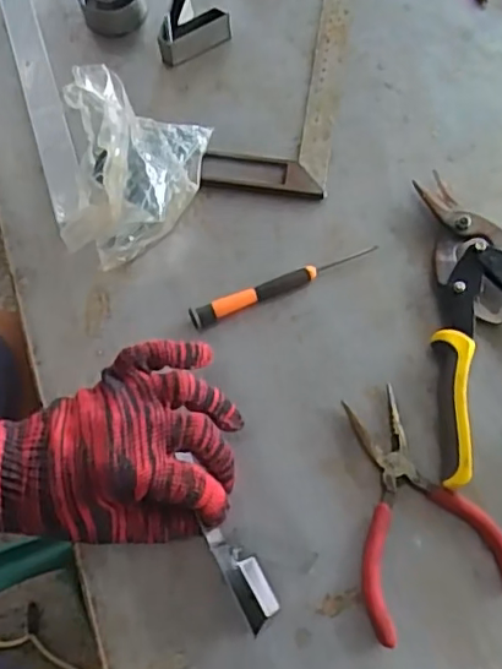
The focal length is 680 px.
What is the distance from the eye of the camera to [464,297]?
1.575 feet

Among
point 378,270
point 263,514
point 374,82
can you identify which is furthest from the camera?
point 374,82

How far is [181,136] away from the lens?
1.736 ft

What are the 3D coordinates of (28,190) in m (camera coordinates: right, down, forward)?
(-0.171, -0.112, 0.541)

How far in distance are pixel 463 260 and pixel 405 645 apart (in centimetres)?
25.9

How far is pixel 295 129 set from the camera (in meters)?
0.54

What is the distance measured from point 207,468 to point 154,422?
4.4 centimetres

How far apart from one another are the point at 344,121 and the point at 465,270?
159 millimetres

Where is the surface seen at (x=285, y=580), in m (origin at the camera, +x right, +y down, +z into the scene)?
(0.023, 0.151, 0.433)

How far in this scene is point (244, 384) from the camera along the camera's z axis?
0.48 meters

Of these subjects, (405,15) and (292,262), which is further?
(405,15)

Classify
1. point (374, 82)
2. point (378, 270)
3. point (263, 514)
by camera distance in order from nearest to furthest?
point (263, 514), point (378, 270), point (374, 82)

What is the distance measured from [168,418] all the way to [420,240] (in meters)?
0.23

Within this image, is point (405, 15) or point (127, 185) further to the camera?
point (405, 15)

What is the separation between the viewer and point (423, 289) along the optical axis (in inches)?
19.29

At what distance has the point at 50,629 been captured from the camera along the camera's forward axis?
3.761ft

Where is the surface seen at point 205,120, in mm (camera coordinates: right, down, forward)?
(-36, -170, 537)

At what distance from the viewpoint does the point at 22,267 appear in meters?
0.52

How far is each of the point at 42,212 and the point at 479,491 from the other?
38.0cm

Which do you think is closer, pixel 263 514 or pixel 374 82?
pixel 263 514

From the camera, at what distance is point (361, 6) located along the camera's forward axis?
0.57m

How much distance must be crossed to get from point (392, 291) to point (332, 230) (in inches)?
2.62

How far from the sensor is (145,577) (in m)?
0.45
